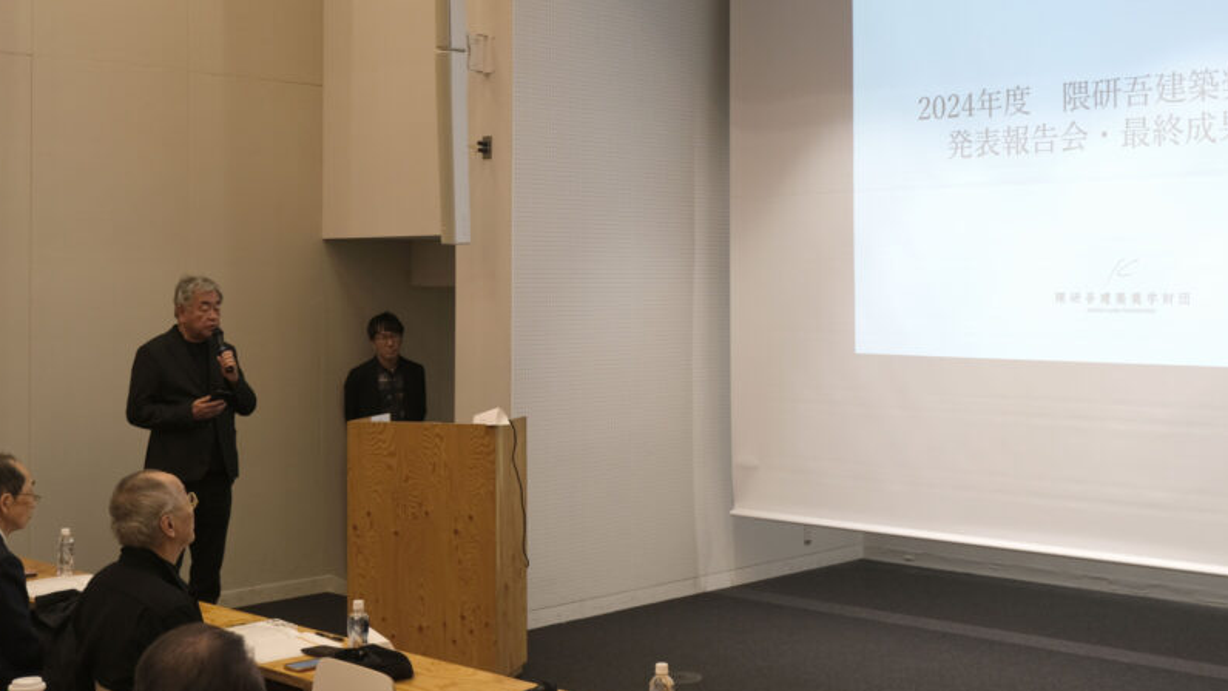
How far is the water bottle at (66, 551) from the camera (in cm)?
597.6
